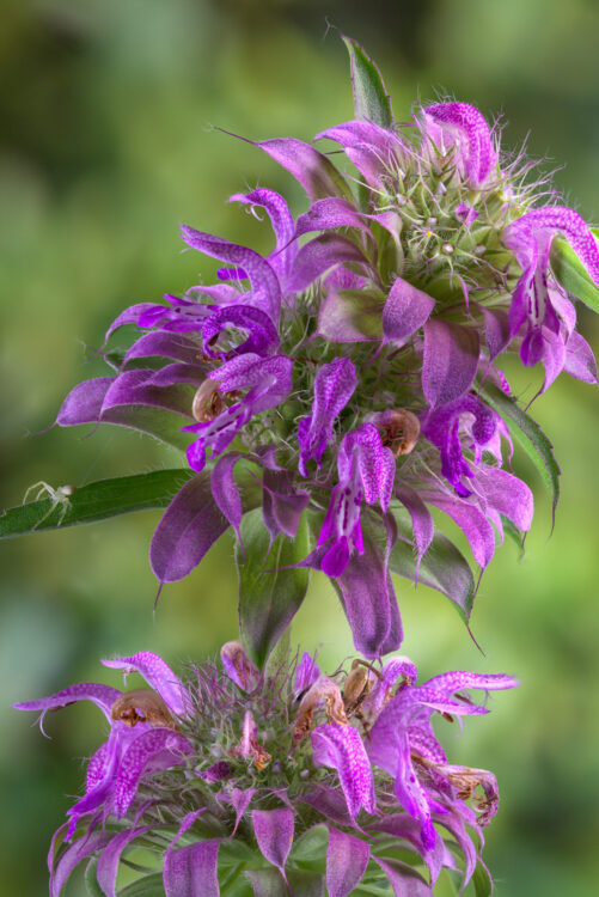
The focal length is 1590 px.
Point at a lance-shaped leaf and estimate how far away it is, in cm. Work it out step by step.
Pixel: (269, 584)
Edges: (260, 512), (261, 667)
Apparent size = √((261 − 260)² + (667 − 512)²) = 155 px
True size ≈ 1.9 cm
Depth = focal length × true size / apparent size = 1590 × 1.9 / 155 = 19.5 cm
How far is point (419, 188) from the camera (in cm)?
18.6
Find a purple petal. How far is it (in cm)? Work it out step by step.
Pixel: (325, 408)
Edges: (300, 473), (344, 358)
Apparent size = √((344 − 300)² + (473 − 358)²) = 123 px
True size ≈ 1.4 cm
Depth = focal length × true size / apparent size = 1590 × 1.4 / 123 = 18.1 cm
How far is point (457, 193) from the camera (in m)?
0.186
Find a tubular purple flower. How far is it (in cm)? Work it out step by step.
Pixel: (352, 492)
Edges: (330, 575), (376, 428)
Apparent size = √((376 − 330)² + (575 − 428)²) = 154 px
True size ≈ 1.7 cm
Depth = focal length × true size / apparent size = 1590 × 1.7 / 154 = 17.6 cm
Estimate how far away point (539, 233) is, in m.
0.177
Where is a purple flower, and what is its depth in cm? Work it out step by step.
Pixel: (359, 361)
Edges: (167, 581), (497, 136)
Apparent size = √((497 − 167)² + (581 − 136)²) = 554 px
True size ≈ 6.5 cm
Depth = focal length × true size / apparent size = 1590 × 6.5 / 554 = 18.7 cm
